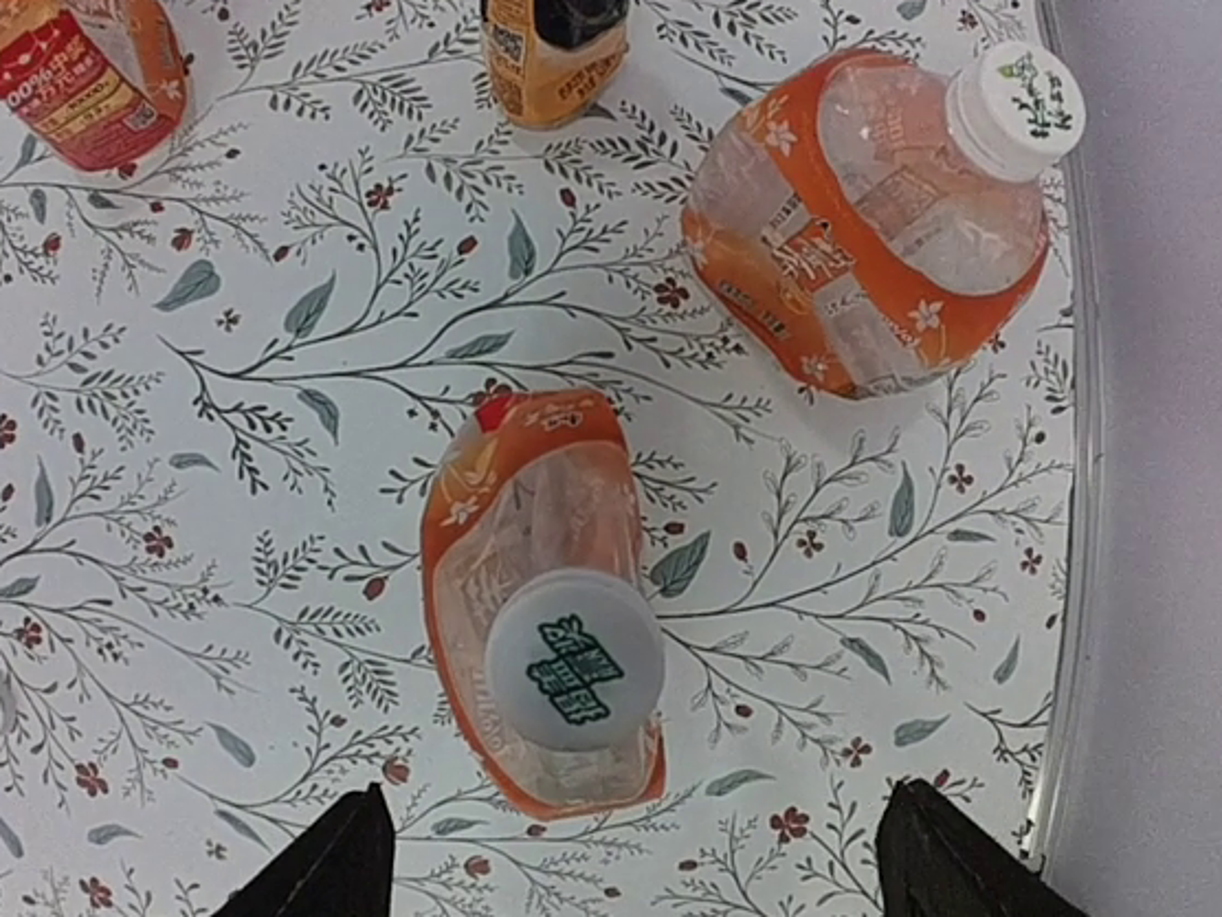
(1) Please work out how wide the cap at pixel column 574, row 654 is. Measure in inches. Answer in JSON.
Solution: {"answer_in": 1.1}
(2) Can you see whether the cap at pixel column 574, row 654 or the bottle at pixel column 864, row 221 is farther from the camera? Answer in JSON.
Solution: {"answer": "bottle"}
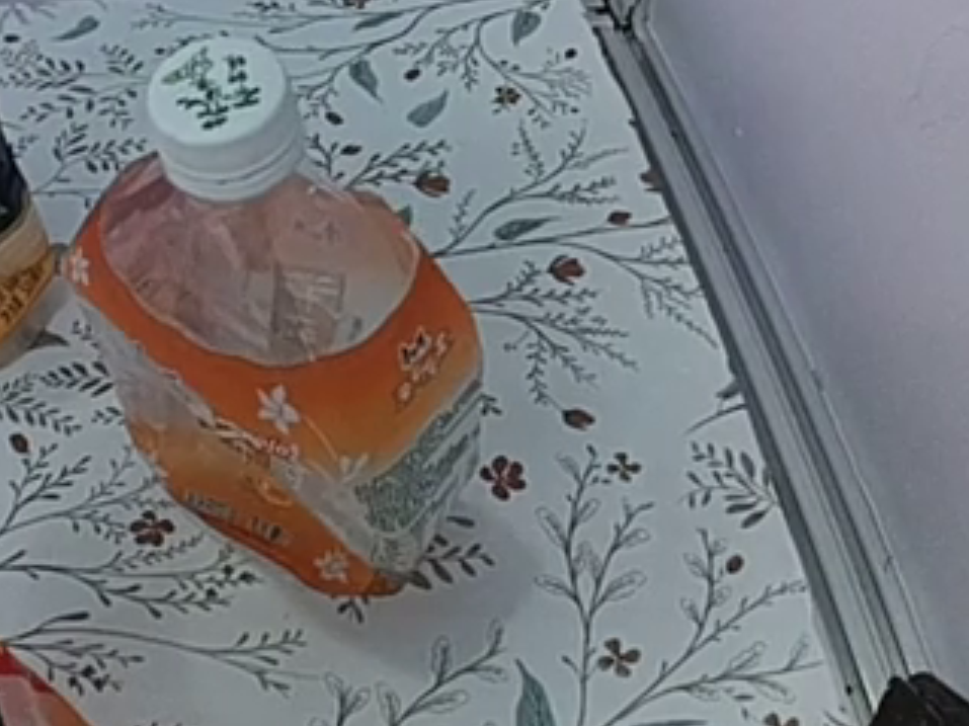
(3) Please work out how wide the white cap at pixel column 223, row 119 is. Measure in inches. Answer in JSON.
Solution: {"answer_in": 1.1}
